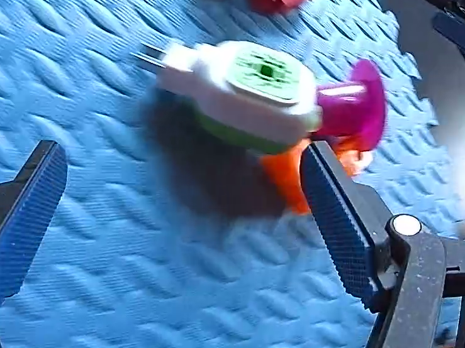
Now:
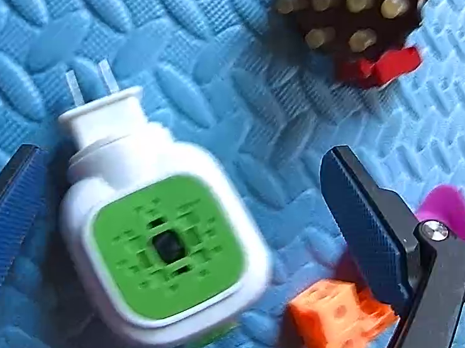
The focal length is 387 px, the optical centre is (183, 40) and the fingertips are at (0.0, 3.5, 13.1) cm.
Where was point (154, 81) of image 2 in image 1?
[134, 10]
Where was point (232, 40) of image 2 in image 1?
out of view
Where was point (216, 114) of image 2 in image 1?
[175, 27]
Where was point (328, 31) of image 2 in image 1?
out of view
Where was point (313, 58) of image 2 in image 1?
out of view
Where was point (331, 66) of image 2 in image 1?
[245, 0]
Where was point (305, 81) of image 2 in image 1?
[231, 11]
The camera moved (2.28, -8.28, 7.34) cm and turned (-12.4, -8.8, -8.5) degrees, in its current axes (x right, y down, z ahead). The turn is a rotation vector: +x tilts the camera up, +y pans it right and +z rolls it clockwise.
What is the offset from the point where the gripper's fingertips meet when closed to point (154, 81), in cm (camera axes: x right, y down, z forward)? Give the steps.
Match in image 1: (134, 10)
Lens distortion: small
Without the rotation = (134, 10) rotated by (12.4, 8.8, 8.5) degrees = (204, -79)
Shift in y = -79 - 81 = -160 px
Pixels from centre = -79 - 40 = -119 px
Depth = (focal length * move down - pixels from centre * move ahead) / shift = (387 * (-8.28) - (-119) * 7.34) / (-160) = (-3204.36 - (-873.46)) / (-160) = -2330.9 / (-160) = 14.6 cm
Right of the camera = (x - centre x) * depth / focal length = (154 - 183) * 14.6 / 387 = -1.1 cm
Down from the camera = (y - centre y) * depth / focal length = (81 - 40) * 14.6 / 387 = 1.5 cm
From the fingertips = (right, down, depth) - fingertips = (-1.1, 1.5, 14.6) - (0.0, 3.5, 13.1) = (-1.1, -2.0, 1.5) cm
Is that point where the fingertips would close? no
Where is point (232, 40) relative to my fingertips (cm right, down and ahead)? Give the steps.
Match in image 1: out of view, so can't triangulate
Estimated depth: about 15.8 cm
Right of the camera = (x - centre x) * depth / focal length = (232 - 183) * 15.8 / 387 = 2.0 cm
Down from the camera = (y - centre y) * depth / focal length = (40 - 40) * 15.8 / 387 = 0.0 cm
From the fingertips = (right, down, depth) - fingertips = (2.0, 0.0, 15.8) - (0.0, 3.5, 13.1) = (2.0, -3.5, 2.7) cm
Is that point where the fingertips would close? no
